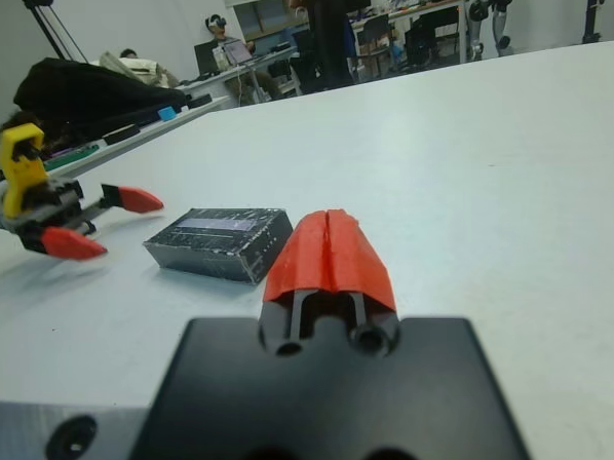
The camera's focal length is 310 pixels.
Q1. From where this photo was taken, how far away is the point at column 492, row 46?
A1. The range from the camera to the point at column 492, row 46 is 8.3 feet.

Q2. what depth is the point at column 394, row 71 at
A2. From the viewpoint of this photo, the point at column 394, row 71 is 11.7 feet away.

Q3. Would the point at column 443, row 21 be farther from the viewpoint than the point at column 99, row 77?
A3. yep

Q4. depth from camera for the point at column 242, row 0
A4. The distance from the camera to the point at column 242, row 0 is 10.9 feet.

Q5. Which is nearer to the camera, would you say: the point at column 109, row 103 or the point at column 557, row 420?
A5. Between the point at column 109, row 103 and the point at column 557, row 420, the one that comes first in depth is the point at column 557, row 420.

